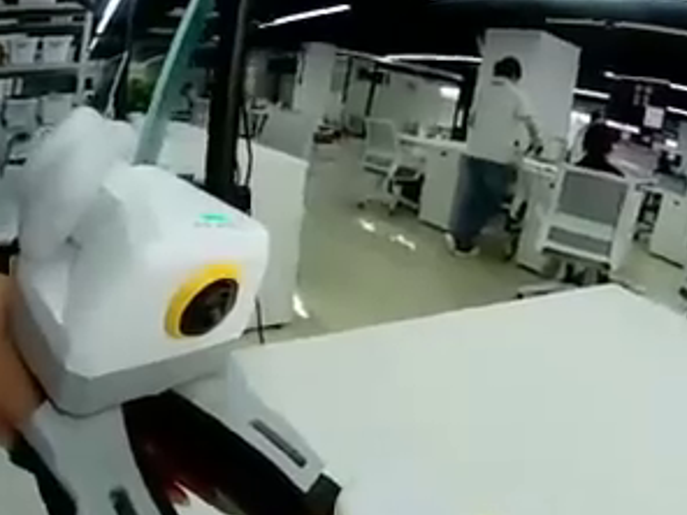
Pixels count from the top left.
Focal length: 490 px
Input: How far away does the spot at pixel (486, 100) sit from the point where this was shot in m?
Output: 3.44
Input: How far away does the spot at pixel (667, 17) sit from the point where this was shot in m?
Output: 3.93
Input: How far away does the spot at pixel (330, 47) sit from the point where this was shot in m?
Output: 5.19
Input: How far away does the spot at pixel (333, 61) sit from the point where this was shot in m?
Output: 5.19
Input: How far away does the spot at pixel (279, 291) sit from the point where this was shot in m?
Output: 2.11
